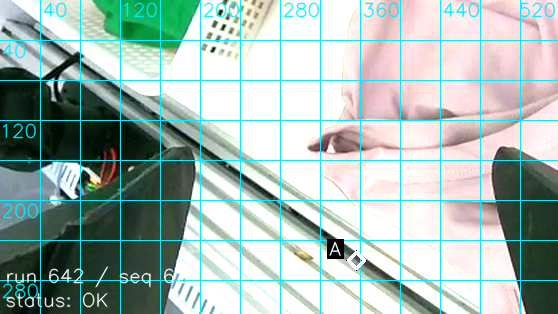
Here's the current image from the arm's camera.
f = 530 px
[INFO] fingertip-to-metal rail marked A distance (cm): 29.1
